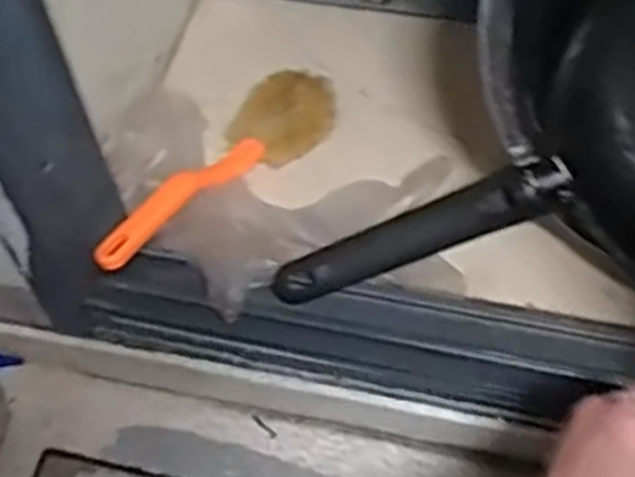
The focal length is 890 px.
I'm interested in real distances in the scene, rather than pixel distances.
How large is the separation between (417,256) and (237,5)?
30.6cm

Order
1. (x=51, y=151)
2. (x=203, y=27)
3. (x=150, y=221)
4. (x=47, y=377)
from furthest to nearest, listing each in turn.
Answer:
1. (x=203, y=27)
2. (x=47, y=377)
3. (x=150, y=221)
4. (x=51, y=151)

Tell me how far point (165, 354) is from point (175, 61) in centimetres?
26.0

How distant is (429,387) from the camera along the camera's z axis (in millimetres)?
553

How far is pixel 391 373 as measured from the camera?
554mm

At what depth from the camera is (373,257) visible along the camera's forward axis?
56.1 cm

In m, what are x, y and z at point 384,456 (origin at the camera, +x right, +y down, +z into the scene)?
(0.042, 0.138, 0.579)

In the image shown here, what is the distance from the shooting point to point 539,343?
55.9 centimetres

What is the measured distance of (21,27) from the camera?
0.428 m

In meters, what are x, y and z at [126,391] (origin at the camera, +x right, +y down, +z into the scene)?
(-0.129, 0.102, 0.601)

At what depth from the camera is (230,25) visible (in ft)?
2.415

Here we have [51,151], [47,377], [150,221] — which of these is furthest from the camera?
[47,377]

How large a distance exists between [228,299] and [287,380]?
0.062 meters

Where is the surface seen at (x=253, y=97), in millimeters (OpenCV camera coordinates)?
(-49, -107, 665)

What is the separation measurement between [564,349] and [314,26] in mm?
341

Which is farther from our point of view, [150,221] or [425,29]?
[425,29]

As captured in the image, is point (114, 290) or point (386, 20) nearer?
point (114, 290)

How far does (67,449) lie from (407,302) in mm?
243

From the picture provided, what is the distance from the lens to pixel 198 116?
0.662 meters

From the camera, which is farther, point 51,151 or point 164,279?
point 164,279

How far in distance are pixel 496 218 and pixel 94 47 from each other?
27.9 cm

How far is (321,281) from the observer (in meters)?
0.563

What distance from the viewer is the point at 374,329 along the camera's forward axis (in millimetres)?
564
